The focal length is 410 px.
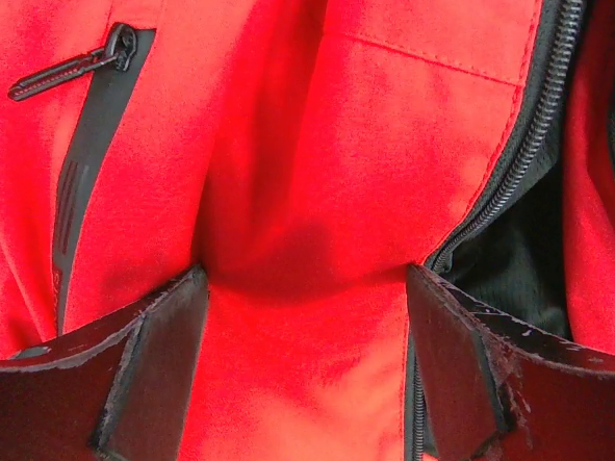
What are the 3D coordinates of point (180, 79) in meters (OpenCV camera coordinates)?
(-0.035, -0.041, 0.110)

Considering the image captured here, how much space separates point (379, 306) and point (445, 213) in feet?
0.14

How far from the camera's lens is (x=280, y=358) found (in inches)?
6.12

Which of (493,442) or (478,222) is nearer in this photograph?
(493,442)

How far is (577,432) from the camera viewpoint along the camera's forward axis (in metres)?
0.06

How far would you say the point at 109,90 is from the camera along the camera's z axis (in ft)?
0.36

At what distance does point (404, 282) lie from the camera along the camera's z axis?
14.8cm

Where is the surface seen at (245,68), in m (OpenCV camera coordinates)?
(-0.018, -0.047, 0.117)

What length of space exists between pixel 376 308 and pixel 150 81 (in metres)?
0.11

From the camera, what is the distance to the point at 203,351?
149 mm

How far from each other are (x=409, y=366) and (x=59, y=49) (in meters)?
0.16

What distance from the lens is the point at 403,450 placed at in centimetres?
18.0

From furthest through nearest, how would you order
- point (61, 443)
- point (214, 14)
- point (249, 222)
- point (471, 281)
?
1. point (471, 281)
2. point (249, 222)
3. point (214, 14)
4. point (61, 443)

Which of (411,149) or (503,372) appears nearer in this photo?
(503,372)

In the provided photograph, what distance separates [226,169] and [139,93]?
0.03m

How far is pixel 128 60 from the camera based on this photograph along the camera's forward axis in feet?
0.35

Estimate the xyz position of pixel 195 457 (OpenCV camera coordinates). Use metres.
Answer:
(-0.044, 0.089, 0.159)

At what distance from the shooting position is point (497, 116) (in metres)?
0.12

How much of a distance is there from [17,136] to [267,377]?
0.12 metres

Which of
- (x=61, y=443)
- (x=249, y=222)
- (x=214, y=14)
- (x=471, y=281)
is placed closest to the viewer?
(x=61, y=443)

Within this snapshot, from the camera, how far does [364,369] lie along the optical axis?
16.2 cm

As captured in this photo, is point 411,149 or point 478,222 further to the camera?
point 478,222
